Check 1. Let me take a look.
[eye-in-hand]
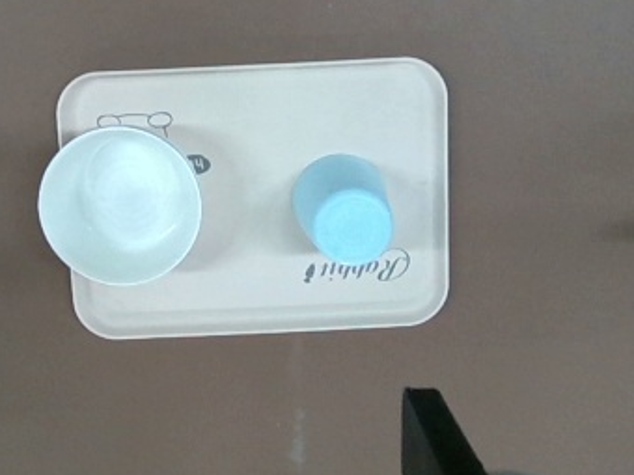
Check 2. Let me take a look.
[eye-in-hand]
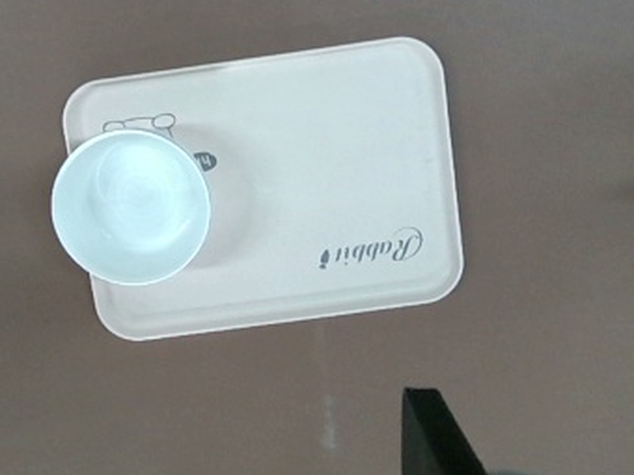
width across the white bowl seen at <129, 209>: 4.7 in.
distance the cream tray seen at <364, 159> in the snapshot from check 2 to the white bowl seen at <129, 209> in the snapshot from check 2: 7.6 in.
